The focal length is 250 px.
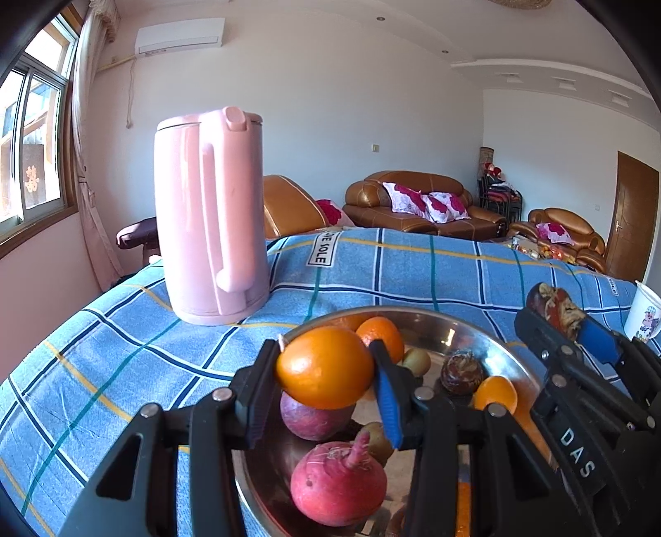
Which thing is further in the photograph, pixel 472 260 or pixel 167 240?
pixel 472 260

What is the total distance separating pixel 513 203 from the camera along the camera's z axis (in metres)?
2.904

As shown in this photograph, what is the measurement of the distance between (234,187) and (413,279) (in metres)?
0.251

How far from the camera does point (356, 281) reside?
321 millimetres

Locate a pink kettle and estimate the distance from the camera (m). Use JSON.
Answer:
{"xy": [208, 215], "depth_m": 0.208}

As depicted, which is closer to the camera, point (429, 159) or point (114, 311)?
point (114, 311)

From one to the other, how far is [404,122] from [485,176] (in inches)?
65.33

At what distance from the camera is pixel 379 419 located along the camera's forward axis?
166 mm

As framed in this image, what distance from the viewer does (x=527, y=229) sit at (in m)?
2.414

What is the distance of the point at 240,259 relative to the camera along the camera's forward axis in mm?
190

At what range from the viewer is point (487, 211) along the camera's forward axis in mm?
2864

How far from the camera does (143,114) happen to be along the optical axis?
135.2 centimetres

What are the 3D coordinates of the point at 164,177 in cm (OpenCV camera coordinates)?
(-15.3, -10.2, 19.3)

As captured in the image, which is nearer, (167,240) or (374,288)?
(167,240)

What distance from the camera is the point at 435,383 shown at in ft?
0.632

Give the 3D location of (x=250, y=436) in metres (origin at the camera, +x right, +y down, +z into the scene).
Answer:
(-0.022, 0.047, 0.065)

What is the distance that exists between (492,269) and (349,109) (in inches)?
102.94

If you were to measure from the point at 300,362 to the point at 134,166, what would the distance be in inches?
92.75
